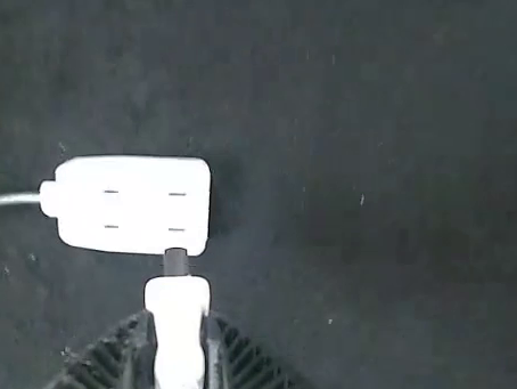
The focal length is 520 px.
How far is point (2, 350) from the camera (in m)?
0.203
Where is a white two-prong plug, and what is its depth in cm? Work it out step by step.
Pixel: (178, 373)
Edge pixels: (154, 373), (205, 373)
Span in pixels = 205 - 154 = 51 px
Actual span ~ 1.2 cm
Depth = focal length * actual span / span in pixels = 520 * 1.2 / 51 = 12.2 cm
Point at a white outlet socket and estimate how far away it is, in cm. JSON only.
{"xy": [134, 202], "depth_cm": 17.0}
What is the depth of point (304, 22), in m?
0.176
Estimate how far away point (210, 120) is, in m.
0.182
